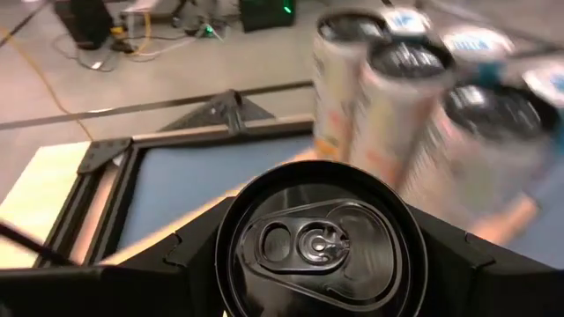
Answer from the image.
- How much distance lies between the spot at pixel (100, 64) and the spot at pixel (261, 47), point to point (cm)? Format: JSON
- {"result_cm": 121.2}
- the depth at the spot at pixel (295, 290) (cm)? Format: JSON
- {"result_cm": 7.2}
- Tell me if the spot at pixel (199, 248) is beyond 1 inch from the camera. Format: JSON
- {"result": true}
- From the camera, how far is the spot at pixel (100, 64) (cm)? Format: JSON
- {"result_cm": 211.9}
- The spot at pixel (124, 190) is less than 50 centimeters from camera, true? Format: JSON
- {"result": true}
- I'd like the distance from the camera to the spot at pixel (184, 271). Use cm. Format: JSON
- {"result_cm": 6.0}
